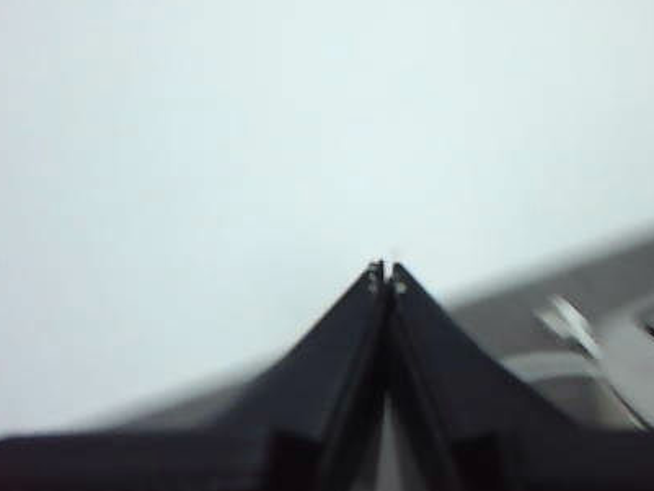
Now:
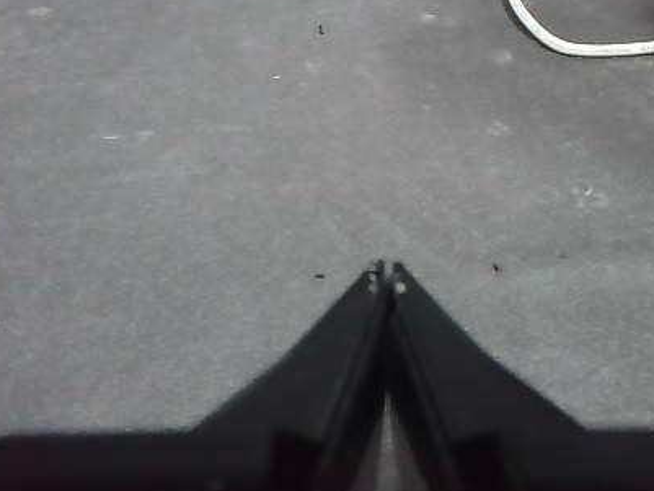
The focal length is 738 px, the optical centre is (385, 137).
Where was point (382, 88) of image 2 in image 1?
out of view
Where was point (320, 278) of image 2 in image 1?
out of view
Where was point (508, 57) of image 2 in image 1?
out of view
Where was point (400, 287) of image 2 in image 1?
on the gripper
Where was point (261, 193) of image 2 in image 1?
out of view
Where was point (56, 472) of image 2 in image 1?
on the gripper
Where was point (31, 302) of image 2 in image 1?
out of view
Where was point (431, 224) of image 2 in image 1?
out of view
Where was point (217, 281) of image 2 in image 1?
out of view
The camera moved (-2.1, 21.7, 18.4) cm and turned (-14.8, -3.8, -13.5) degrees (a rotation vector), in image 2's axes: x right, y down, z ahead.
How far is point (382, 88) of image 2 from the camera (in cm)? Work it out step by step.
Match in image 1: out of view, so can't triangulate
Depth ≈ 43.6 cm
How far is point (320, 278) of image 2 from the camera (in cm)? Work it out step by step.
Match in image 1: out of view, so can't triangulate
Depth ≈ 30.3 cm
